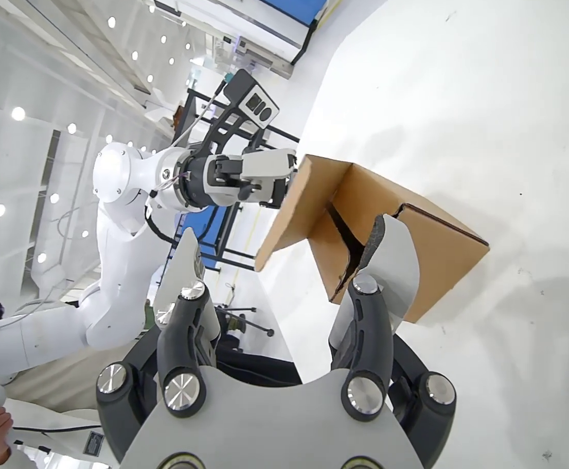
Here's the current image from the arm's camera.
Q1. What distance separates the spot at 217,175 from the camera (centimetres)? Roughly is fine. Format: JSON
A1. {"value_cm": 23}

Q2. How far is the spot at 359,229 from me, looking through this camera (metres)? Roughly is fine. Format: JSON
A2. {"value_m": 0.18}

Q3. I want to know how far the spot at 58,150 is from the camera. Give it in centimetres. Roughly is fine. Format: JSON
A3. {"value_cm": 360}

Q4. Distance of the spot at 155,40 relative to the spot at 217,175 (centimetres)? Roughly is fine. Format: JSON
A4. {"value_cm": 566}

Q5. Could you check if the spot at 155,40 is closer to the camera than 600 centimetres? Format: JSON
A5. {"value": true}

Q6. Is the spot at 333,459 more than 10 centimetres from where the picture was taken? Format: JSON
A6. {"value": false}

